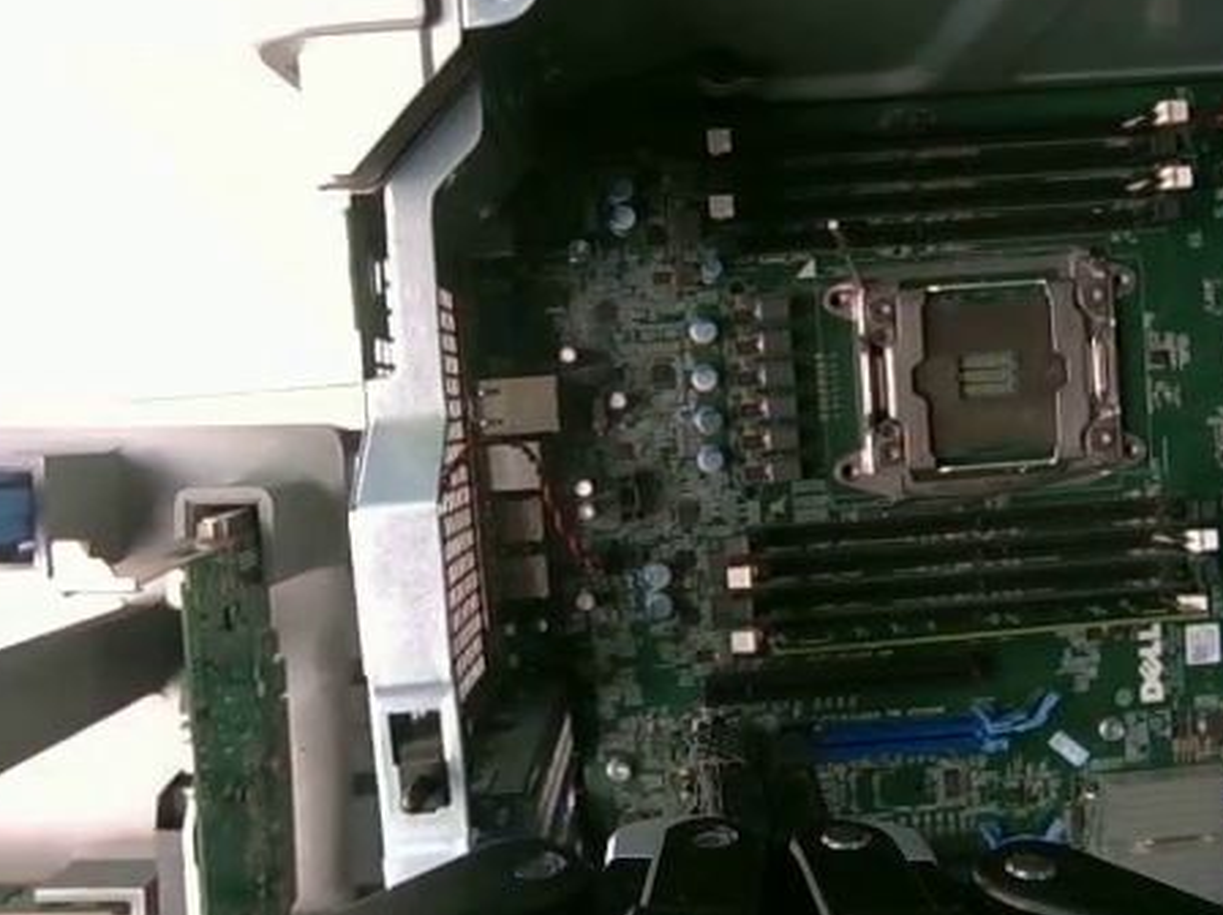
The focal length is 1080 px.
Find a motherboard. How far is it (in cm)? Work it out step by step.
Pixel: (949, 447)
Opposite edges: (930, 102), (956, 859)
Span in pixels = √((956 − 930)² + (859 − 102)²) = 757 px
Physical span ≈ 25.0 cm
Depth = focal length × physical span / span in pixels = 1080 × 25.0 / 757 = 35.7 cm
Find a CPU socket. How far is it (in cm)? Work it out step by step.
Pixel: (990, 374)
Opposite edges: (859, 384), (1114, 367)
Span in pixels = √((1114 − 859)² + (384 − 367)²) = 256 px
Physical span ≈ 8.4 cm
Depth = focal length × physical span / span in pixels = 1080 × 8.4 / 256 = 35.4 cm
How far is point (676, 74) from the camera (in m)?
0.32
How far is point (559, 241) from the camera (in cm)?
34.6
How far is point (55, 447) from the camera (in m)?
0.36
